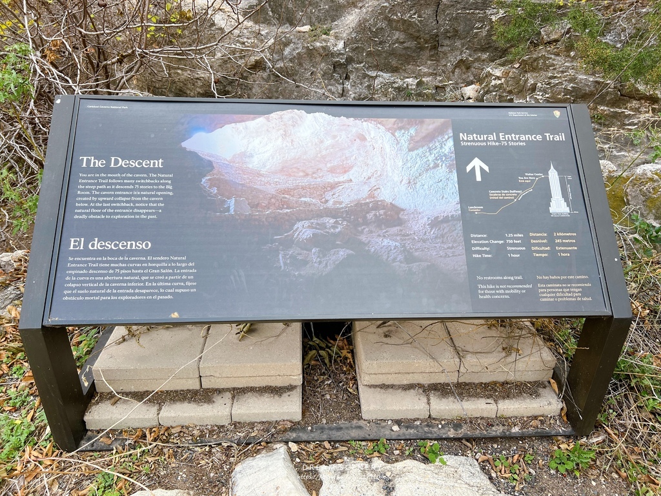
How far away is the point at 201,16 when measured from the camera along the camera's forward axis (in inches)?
144

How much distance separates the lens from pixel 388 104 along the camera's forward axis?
209 centimetres

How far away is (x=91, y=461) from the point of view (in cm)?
201

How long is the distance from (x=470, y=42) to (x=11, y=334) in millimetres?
5482

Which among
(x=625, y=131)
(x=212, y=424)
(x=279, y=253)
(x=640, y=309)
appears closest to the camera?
(x=279, y=253)

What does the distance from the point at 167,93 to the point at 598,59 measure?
5.00m

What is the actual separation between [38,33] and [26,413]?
3.16m

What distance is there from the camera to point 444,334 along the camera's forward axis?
2.46 meters

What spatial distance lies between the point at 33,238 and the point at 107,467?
4.12 feet

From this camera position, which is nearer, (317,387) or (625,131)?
(317,387)

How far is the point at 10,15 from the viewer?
141 inches

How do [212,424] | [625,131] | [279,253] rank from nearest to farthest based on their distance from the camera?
[279,253] → [212,424] → [625,131]

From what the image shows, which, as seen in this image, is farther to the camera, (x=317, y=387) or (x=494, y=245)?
(x=317, y=387)

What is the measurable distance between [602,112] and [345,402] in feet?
14.7

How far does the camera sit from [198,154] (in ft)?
6.33

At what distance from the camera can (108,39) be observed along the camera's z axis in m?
3.44

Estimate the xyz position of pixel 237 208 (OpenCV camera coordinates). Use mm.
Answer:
(-471, -201, 1877)

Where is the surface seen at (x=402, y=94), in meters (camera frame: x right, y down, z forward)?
(0.89, -1.90, 4.60)

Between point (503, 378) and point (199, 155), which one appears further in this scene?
point (503, 378)

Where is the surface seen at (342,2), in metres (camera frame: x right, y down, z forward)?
(0.14, -2.98, 4.51)

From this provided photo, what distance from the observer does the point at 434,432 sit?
85.2 inches

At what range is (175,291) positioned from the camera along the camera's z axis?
1741 millimetres

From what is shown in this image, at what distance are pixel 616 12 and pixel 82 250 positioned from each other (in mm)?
5744
